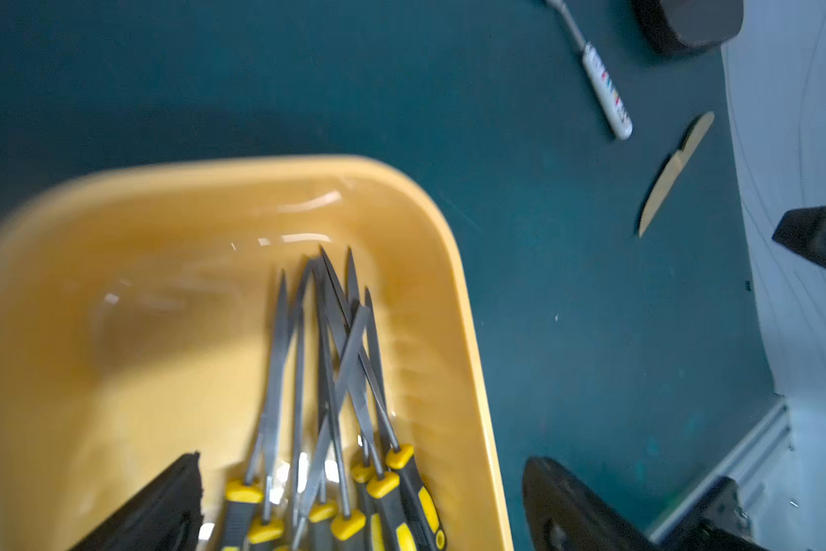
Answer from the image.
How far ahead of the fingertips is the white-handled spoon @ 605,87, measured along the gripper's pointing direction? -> Approximately 11 inches
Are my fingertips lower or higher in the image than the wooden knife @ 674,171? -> Lower
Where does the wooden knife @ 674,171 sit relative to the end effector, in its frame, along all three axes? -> 13 inches to the right / 1 inch up / 12 inches forward
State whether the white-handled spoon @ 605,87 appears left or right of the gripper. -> Right
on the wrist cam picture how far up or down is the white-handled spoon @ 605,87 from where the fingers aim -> 4 inches up
